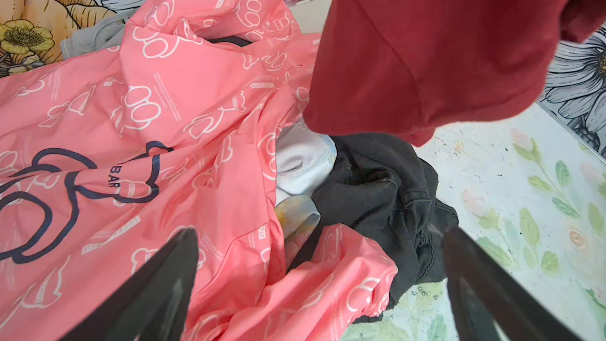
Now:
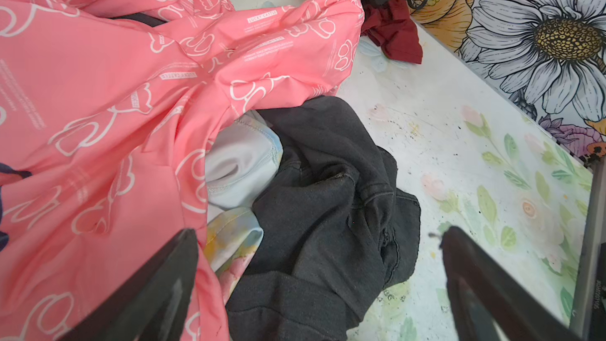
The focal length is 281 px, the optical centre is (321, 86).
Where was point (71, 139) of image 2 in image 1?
[197, 128]
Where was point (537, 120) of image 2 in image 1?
[600, 150]
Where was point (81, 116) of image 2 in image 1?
[201, 114]
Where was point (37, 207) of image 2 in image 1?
[177, 174]
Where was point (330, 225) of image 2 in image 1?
[373, 220]
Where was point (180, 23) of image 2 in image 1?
[261, 43]
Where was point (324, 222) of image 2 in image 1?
[369, 217]
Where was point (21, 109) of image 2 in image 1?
[169, 107]
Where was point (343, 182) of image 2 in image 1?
[387, 186]
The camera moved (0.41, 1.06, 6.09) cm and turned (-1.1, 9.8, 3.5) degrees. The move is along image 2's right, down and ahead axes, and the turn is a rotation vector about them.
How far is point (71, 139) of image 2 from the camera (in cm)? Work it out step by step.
In image 1: (197, 128)
Lens distortion: small
With the camera's turn undone = (197, 128) rotated by (1.1, -9.8, -3.5) degrees = (138, 136)
Shift in x = 138 - 71 = 67 px
Pixels from centre = 138 - 321 = -183 px
Depth = (focal length * move right - pixels from centre * move ahead) / shift = (281 * 0.41 - (-183) * 6.09) / 67 = (115.21 - (-1114.47)) / 67 = 1229.68 / 67 = 18.4 cm
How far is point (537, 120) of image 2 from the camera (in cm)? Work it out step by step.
In image 1: (600, 150)
Lens distortion: small
With the camera's turn undone = (600, 150) rotated by (1.1, -9.8, -3.5) degrees = (520, 123)
Shift in x = 520 - 537 = -17 px
Pixels from centre = 520 - 321 = 199 px
Depth = (focal length * move right - pixels from centre * move ahead) / shift = (281 * 0.41 - 199 * 6.09) / (-17) = (115.21 - 1211.91) / (-17) = -1096.7 / (-17) = 64.5 cm
